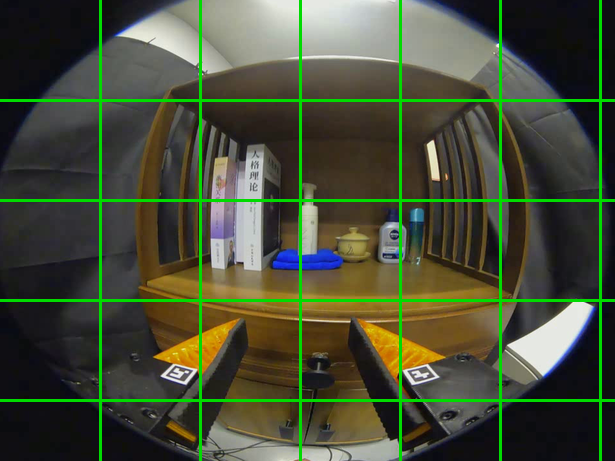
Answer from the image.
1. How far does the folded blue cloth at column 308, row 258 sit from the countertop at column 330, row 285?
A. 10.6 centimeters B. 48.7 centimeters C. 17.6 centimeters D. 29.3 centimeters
A
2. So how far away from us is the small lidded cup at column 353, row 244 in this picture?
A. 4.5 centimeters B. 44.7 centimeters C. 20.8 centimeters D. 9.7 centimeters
B
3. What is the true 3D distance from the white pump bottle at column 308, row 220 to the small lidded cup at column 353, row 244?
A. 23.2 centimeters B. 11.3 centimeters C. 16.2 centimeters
B
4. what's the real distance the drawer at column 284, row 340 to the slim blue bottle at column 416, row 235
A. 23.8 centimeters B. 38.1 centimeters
B
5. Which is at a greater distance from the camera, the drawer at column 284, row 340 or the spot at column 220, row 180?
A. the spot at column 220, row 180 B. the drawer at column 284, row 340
A
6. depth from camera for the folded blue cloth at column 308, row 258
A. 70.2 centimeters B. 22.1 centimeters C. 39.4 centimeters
C
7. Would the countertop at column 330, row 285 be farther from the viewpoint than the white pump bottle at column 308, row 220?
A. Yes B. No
B
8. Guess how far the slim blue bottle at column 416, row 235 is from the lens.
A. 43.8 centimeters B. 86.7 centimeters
A
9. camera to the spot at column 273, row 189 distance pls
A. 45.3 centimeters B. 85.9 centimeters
A
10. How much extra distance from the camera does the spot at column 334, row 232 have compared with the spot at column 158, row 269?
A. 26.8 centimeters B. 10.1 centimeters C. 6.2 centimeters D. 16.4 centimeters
A
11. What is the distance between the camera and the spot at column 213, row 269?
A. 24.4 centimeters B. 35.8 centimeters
B
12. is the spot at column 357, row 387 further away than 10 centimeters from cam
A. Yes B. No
A
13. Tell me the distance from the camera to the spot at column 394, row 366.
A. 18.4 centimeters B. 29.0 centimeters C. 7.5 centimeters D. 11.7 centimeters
C
